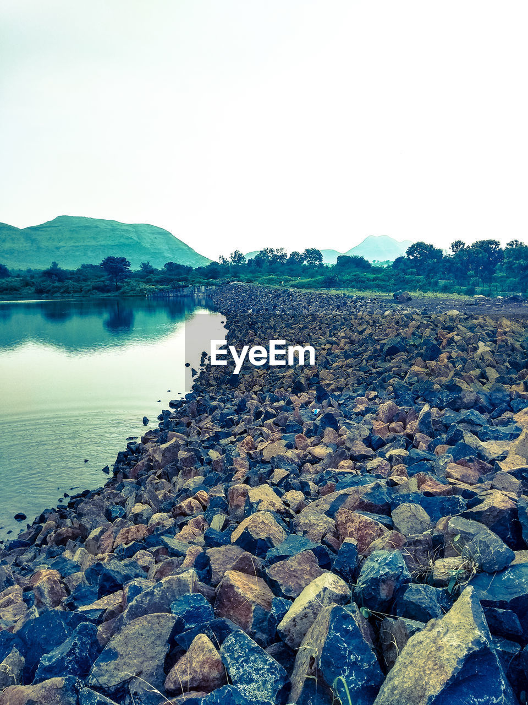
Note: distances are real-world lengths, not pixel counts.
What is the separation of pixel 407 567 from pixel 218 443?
5166 millimetres

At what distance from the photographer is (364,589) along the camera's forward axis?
2379mm

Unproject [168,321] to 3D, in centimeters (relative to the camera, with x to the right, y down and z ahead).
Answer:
(-838, -266, 4041)

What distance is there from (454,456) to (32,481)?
296 inches

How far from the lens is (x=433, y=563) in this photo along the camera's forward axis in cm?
269

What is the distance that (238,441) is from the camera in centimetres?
743

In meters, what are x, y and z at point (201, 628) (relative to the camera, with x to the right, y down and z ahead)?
(-0.33, 1.44, 2.43)

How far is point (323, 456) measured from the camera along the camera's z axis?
220 inches

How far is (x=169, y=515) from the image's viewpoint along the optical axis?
4902 millimetres

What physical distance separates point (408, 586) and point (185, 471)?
4.55 meters

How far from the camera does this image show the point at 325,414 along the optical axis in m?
6.82

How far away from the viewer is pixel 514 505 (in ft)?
9.80

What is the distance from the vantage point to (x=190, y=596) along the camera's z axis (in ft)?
8.70

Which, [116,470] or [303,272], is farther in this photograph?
[303,272]

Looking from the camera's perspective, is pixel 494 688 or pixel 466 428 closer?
pixel 494 688

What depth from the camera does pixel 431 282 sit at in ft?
125

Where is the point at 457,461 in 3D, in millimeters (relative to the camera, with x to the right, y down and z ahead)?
(1872, 1054, 4469)

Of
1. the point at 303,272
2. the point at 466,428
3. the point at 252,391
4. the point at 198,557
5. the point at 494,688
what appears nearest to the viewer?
the point at 494,688

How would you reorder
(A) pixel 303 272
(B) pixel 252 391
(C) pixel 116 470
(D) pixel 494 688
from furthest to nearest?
(A) pixel 303 272 → (B) pixel 252 391 → (C) pixel 116 470 → (D) pixel 494 688

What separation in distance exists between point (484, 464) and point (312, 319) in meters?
16.6

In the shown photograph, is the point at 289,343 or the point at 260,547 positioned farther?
the point at 289,343

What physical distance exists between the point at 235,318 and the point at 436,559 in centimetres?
3009

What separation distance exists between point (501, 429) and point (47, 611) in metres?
4.88
